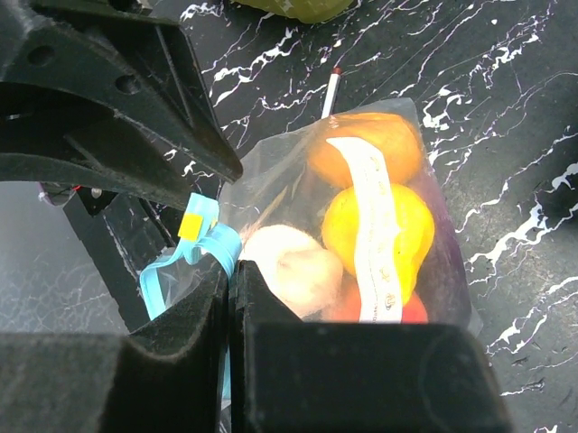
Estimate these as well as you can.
<question>Need the closer of point (305, 102) and point (545, 213) to the camera.</question>
<answer>point (545, 213)</answer>
<question>If I'm looking through this camera, how far away is point (463, 103)?</question>
<answer>roughly 38.3 cm</answer>
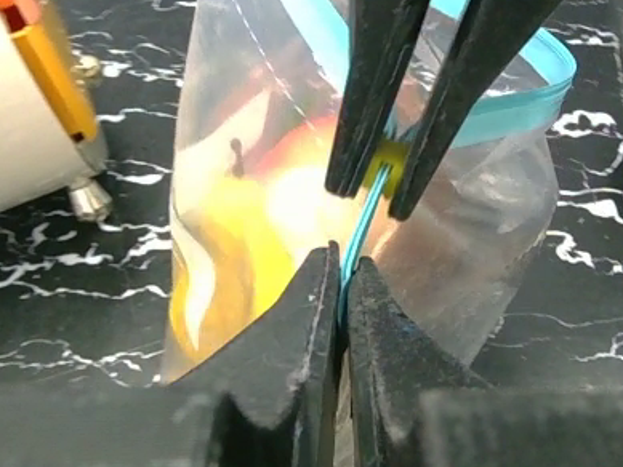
<question>Need the closer of point (325, 285) and point (407, 450) to the camera.</question>
<answer>point (407, 450)</answer>
<question>If I'm looking through this camera, how far away is point (365, 79)?</question>
<answer>roughly 14.2 cm</answer>
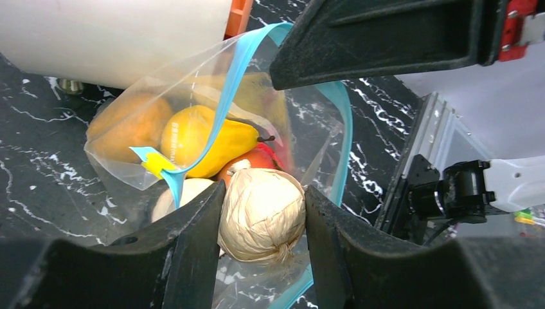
<question>Need the closer of point (400, 38) and point (463, 155) to the camera.</question>
<answer>point (400, 38)</answer>
<question>If I'm looking through this camera, how far away is point (279, 76)?</question>
<answer>roughly 12.7 cm</answer>
